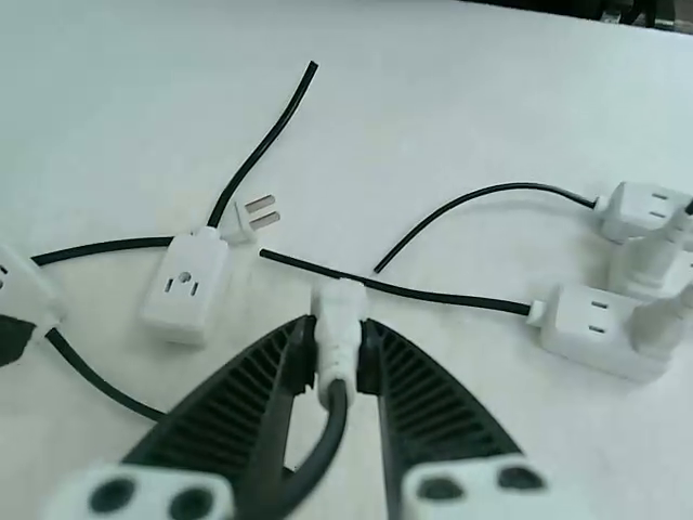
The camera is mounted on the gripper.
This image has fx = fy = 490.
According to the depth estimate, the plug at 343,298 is 13.5 cm from the camera.
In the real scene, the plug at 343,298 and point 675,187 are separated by 22.7 cm, point to point.
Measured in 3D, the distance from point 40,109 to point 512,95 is 30.0 cm.
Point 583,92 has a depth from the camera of 30.5 cm.
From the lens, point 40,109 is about 31.7 cm away.
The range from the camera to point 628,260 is 22.2 cm.
